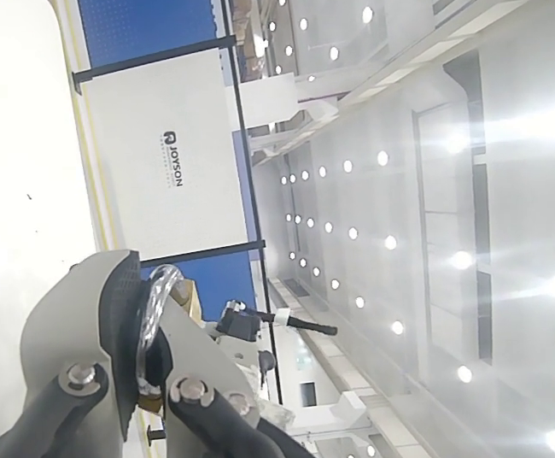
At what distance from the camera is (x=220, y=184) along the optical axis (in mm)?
3094

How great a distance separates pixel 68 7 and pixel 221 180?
1660 mm

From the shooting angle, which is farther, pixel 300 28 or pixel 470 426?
pixel 300 28

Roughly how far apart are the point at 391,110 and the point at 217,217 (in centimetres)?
409.7

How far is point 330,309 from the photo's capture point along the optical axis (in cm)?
832.2

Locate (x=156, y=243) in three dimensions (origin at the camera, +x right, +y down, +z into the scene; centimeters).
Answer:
(-90.7, 10.0, 308.0)

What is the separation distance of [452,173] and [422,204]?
2.067 ft

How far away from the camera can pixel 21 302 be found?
33.5 cm

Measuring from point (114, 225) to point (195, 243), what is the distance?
0.646m

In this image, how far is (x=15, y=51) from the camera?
1.379 ft

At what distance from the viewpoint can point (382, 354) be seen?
711.6 centimetres

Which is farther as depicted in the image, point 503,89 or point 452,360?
point 452,360

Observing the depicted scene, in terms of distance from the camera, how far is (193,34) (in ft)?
9.744

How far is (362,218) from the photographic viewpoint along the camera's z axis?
24.080 feet

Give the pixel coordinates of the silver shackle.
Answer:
[151,296]

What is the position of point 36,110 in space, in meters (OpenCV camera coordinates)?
(-0.285, -0.149, 0.458)

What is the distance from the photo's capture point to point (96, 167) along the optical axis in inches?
116.76

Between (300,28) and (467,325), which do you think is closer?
(467,325)
